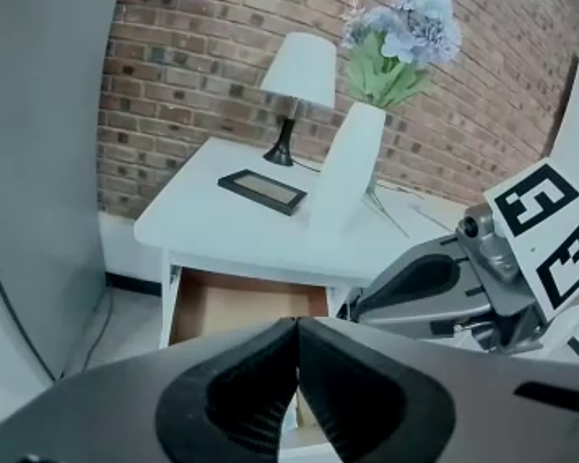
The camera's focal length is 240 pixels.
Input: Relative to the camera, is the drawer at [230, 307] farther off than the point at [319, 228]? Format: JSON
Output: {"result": true}
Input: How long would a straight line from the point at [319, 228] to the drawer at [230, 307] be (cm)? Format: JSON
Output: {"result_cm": 26.2}
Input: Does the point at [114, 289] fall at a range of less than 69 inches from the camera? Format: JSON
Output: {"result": true}
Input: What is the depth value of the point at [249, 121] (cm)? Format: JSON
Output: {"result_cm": 77.0}
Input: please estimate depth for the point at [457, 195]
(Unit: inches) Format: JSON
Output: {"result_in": 43.4}
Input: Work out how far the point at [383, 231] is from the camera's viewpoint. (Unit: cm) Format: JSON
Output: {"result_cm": 49.6}
